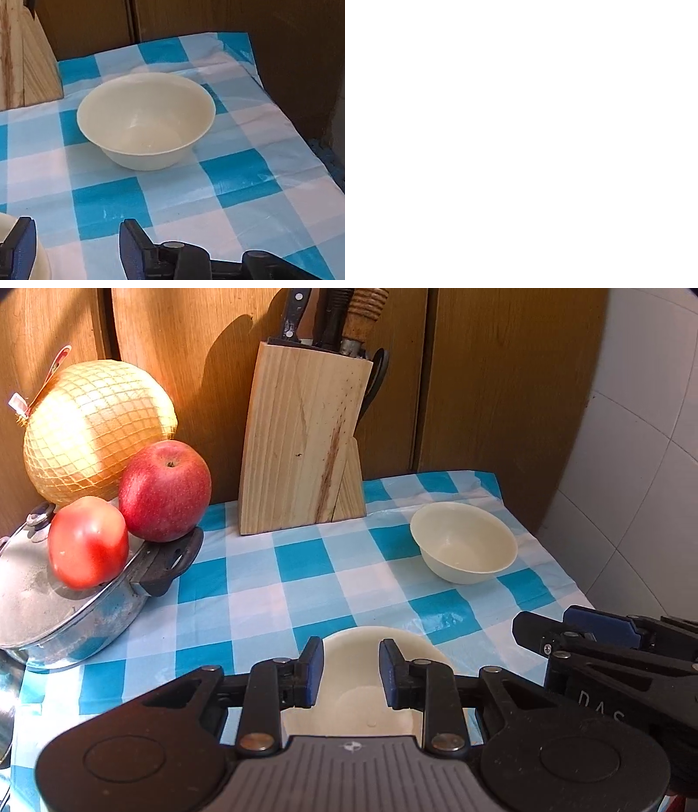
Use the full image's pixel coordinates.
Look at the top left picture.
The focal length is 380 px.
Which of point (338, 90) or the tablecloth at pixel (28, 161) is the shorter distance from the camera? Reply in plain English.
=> Of the tablecloth at pixel (28, 161) and point (338, 90), the one nearer the lens is the tablecloth at pixel (28, 161).
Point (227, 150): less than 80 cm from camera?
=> yes
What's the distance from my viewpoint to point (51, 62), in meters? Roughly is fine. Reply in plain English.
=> The estimated depth of point (51, 62) from the camera is 0.39 m.
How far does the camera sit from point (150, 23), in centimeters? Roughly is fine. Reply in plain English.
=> From the viewpoint of this photo, point (150, 23) is 47 cm away.
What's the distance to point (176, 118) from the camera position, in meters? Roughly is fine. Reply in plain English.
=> The estimated depth of point (176, 118) from the camera is 0.34 m.
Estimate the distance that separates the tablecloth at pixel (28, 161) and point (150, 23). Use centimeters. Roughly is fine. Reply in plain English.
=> From the tablecloth at pixel (28, 161) to point (150, 23) it is 24 cm.
